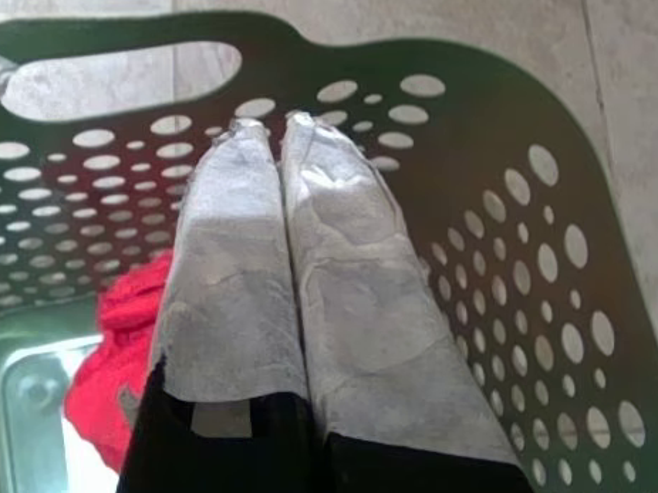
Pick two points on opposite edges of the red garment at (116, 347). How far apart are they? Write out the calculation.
Physical span: about 12.0 cm
Endpoints: (91, 442), (138, 267)
Apparent span = sqrt((138 - 91)^2 + (442 - 267)^2) = 181 px
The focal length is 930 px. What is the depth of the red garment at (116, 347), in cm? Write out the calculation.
Depth = focal length * physical span / apparent span = 930 * 12.0 / 181 = 61.7 cm
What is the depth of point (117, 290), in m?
0.589
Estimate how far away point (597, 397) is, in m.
0.416
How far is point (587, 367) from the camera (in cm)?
42.1
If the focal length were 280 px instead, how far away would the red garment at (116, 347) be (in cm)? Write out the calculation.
Depth = focal length * physical span / apparent span = 280 * 12.0 / 181 = 18.6 cm
